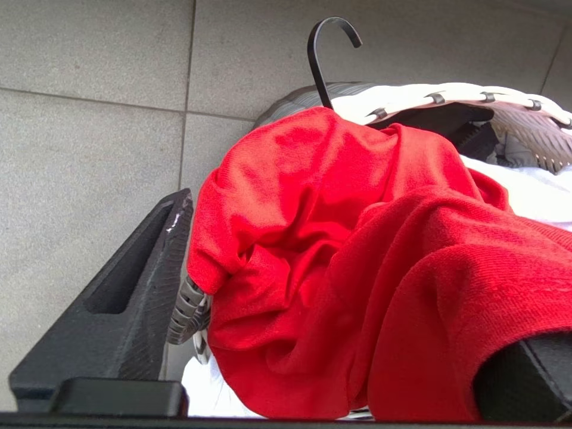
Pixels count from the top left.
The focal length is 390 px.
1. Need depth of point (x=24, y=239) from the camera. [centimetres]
Roughly 55.8 cm.
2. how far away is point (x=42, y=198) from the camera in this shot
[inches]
21.5 in or so.
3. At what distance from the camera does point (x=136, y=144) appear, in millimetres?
About 555 mm from the camera.
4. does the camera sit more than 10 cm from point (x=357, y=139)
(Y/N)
Y
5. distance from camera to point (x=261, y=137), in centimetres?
It's roughly 21.7 cm from the lens.
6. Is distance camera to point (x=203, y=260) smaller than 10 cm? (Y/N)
N
